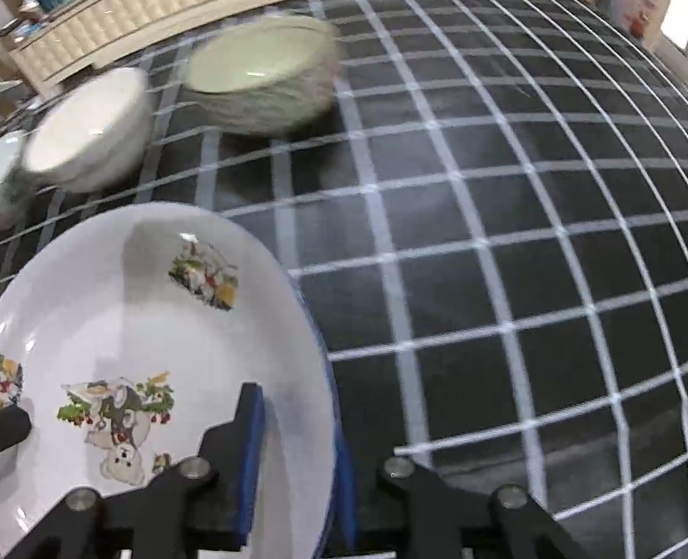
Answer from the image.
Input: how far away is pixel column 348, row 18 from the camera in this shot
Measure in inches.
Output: 12.9 inches
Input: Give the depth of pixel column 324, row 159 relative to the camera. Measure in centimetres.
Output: 23.3 centimetres
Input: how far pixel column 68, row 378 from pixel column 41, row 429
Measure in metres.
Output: 0.029 metres
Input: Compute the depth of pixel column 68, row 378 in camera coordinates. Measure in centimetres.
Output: 13.3 centimetres
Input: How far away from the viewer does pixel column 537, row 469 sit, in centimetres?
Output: 14.1 centimetres
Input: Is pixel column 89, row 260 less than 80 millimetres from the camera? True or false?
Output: false
